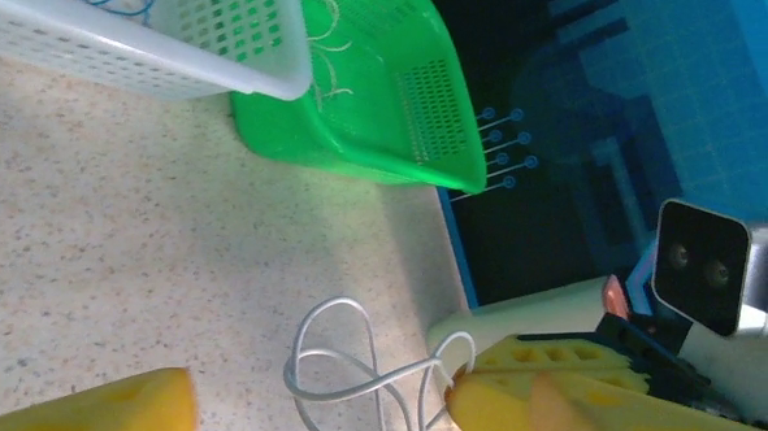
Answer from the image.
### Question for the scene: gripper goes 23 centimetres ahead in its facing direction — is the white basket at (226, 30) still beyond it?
Yes.

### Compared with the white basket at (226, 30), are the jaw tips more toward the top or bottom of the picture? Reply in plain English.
The jaw tips are closer to the bottom edge than the white basket at (226, 30).

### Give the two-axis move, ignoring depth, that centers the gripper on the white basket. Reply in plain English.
That's 9.7 centimetres to the left and 2.5 centimetres up.

